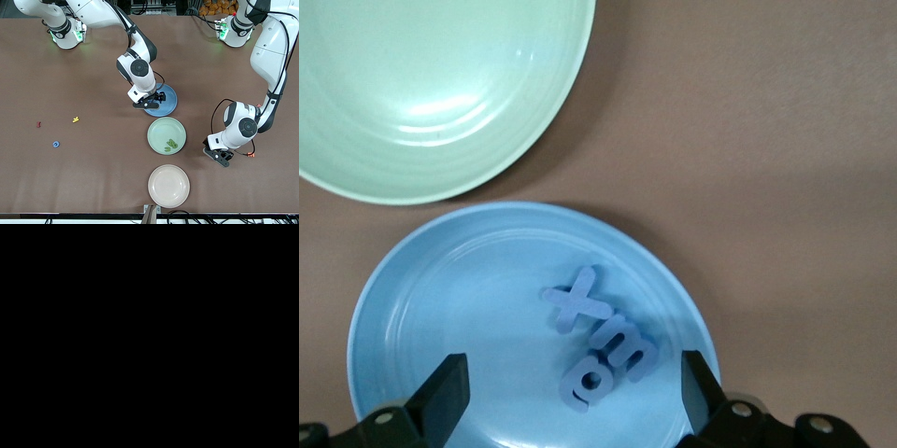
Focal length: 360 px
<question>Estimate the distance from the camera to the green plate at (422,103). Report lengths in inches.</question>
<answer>7.6 inches</answer>
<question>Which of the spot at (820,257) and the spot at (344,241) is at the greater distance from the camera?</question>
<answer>the spot at (344,241)</answer>
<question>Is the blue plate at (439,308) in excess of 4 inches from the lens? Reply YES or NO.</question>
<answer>YES</answer>
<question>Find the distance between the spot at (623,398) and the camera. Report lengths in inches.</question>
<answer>7.8 inches</answer>
